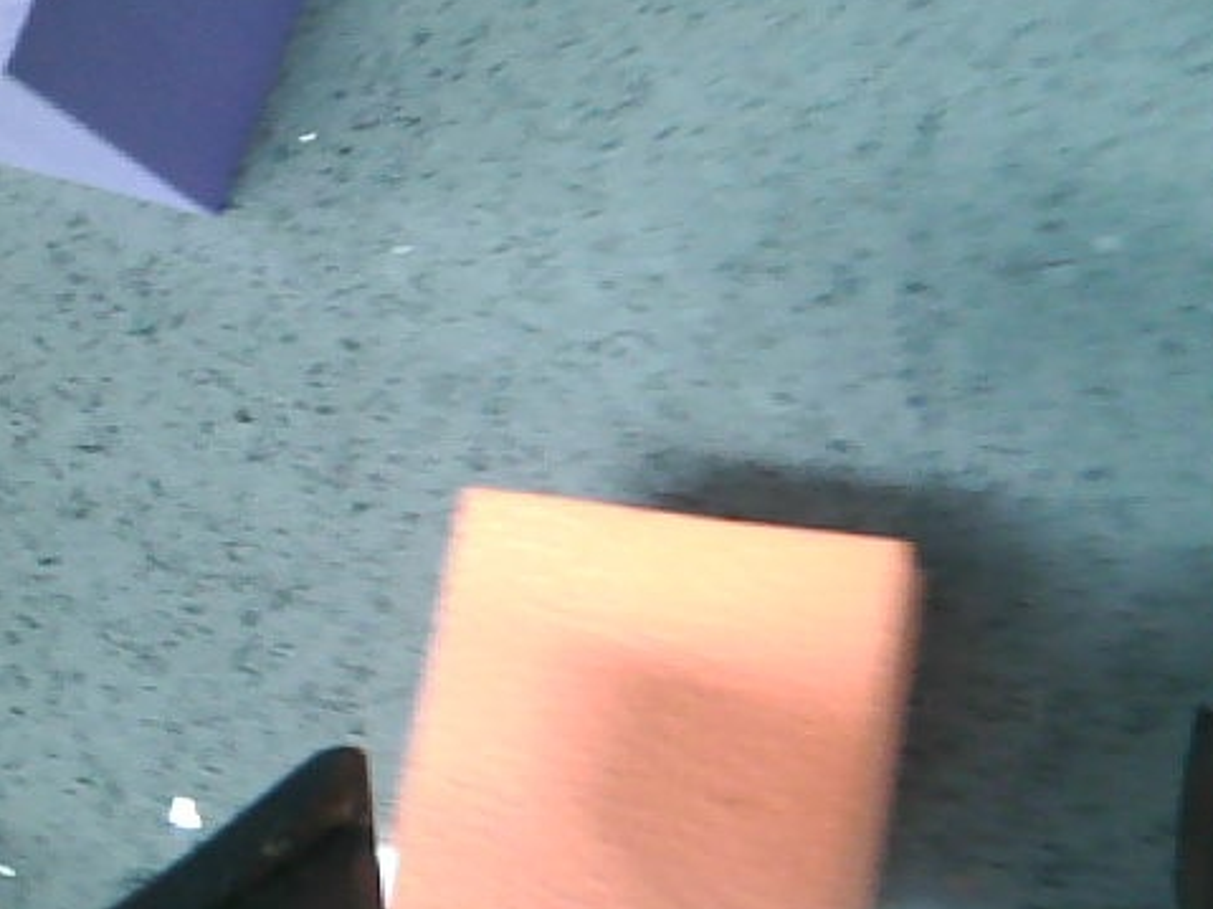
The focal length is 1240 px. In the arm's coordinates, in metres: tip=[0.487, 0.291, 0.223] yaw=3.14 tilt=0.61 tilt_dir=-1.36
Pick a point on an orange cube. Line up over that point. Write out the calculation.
Orange cube: pixel (659, 715)
Where the gripper would land: (832, 815)
Error right in the picture ≈ -0.021 m
Error up in the picture ≈ 0.013 m
Picture right, in the arm's axes = (cos(yaw), sin(yaw)) = (cos(3.14), sin(3.14)) = (-1.000, 0.002)
Picture up, in the arm's axes = (-sin(yaw), cos(yaw)) = (-0.002, -1.000)
Move = error right × picture right + error up × picture up = -0.021 × (-1.000, 0.002) + 0.013 × (-0.002, -1.000) = (0.021, -0.013) m
New position = tip + move = (0.487, 0.291) + (0.021, -0.013) = (0.508, 0.278) m
Length of the move = √(0.021² + (-0.013)²) = 0.025 m
Lined up before moving (within 0.02 m)? 0.025 ≥ 0.02, so no
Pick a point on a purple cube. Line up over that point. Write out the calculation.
Purple cube: pixel (120, 29)
Where the gripper would land: (832, 815)
Error right in the picture ≈ -0.113 m
Error up in the picture ≈ 0.127 m
Picture right, in the arm's axes = (cos(yaw), sin(yaw)) = (cos(3.14), sin(3.14)) = (-1.000, 0.002)
Picture up, in the arm's axes = (-sin(yaw), cos(yaw)) = (-0.002, -1.000)
Move = error right × picture right + error up × picture up = -0.113 × (-1.000, 0.002) + 0.127 × (-0.002, -1.000) = (0.113, -0.127) m
New position = tip + move = (0.487, 0.291) + (0.113, -0.127) = (0.600, 0.164) m
Length of the move = √(0.113² + (-0.127)²) = 0.170 m
Lined up before moving (within 0.02 m)? 0.170 ≥ 0.02, so no
